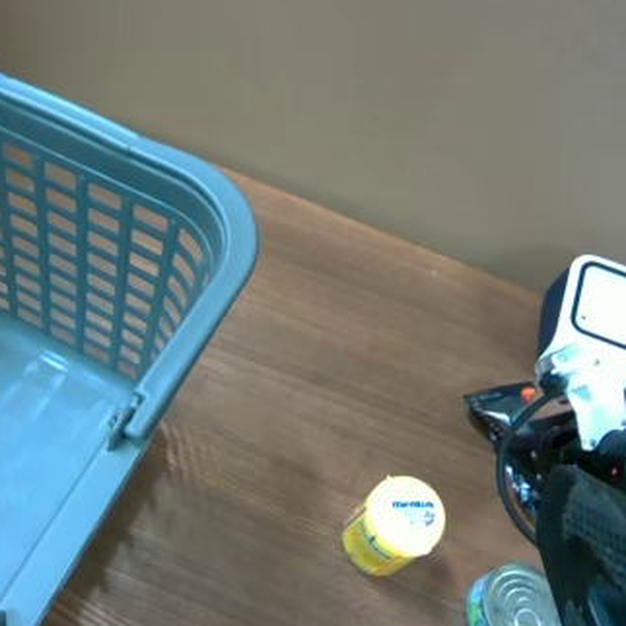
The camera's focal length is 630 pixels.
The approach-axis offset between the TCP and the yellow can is 10.3in.
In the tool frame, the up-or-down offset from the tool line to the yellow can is 11.6in down.
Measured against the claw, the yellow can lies right.
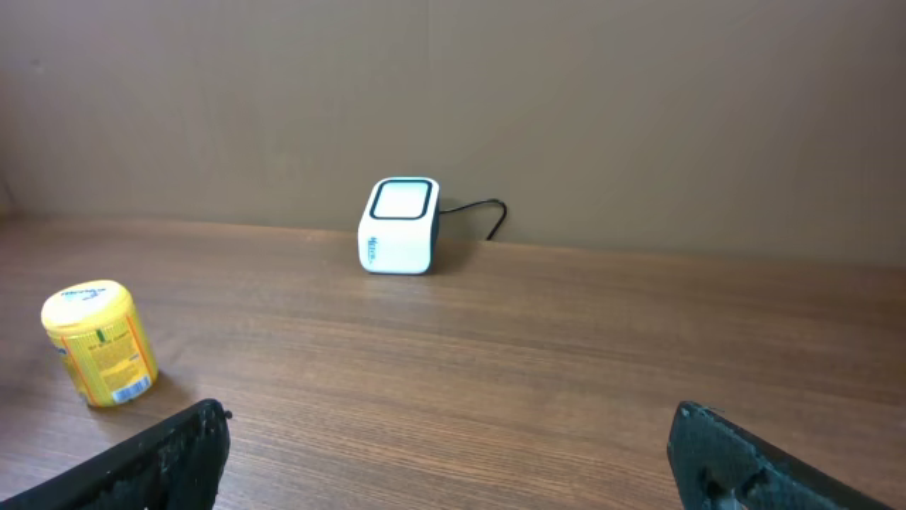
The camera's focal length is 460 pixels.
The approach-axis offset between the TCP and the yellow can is 8.4in.
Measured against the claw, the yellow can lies left.
